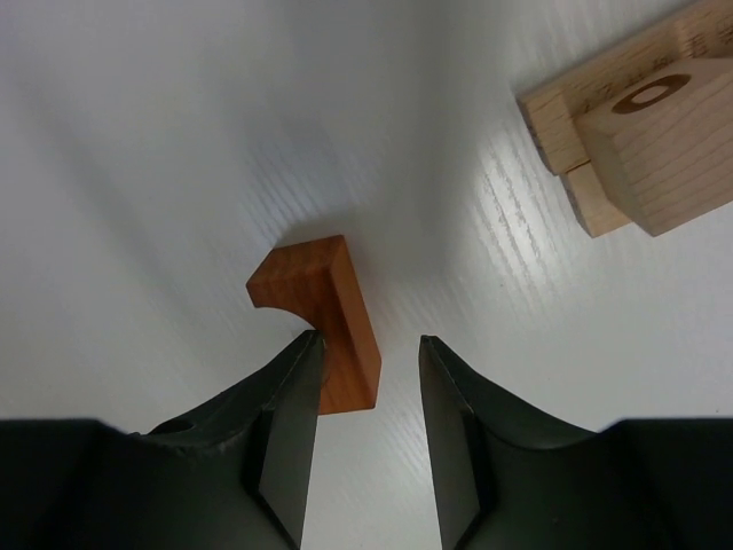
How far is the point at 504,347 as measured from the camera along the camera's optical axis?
7.17 inches

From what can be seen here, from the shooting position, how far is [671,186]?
10.6cm

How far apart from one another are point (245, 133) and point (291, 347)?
3.02 inches

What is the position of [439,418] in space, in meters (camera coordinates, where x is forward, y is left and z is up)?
(0.101, -0.014, -0.031)

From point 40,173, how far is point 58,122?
0.023 metres

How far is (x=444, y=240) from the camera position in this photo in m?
0.164

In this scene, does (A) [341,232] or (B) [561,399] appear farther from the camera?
(B) [561,399]

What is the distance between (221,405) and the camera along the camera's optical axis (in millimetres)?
86

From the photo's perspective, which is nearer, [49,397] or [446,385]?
[446,385]

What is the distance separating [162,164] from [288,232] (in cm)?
5.1

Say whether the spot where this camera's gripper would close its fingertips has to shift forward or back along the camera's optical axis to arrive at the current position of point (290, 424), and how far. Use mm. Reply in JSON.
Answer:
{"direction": "back", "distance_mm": 54}

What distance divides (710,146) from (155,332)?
0.205 m

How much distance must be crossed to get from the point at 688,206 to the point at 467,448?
8.4 centimetres

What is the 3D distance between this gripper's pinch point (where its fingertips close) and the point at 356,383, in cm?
2.0

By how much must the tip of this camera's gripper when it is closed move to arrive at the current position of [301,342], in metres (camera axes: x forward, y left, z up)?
(-0.017, 0.019, 0.004)

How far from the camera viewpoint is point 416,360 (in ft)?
0.621

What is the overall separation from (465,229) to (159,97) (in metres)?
0.114

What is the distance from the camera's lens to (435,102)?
0.468ft

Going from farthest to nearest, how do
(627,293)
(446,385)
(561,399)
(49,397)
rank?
(49,397) → (561,399) → (627,293) → (446,385)

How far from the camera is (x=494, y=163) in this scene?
5.89 inches

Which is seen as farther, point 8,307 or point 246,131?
point 8,307

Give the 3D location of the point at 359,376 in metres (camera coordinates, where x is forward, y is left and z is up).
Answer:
(0.160, 0.006, -0.034)

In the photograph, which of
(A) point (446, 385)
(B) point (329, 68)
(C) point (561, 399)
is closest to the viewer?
(A) point (446, 385)

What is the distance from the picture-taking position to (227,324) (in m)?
0.191

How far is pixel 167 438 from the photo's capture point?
0.215ft

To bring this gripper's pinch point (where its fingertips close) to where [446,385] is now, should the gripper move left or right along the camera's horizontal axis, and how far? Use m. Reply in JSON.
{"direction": "right", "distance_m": 0.018}

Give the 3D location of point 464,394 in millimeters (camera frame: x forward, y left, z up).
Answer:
(91, -18, -23)
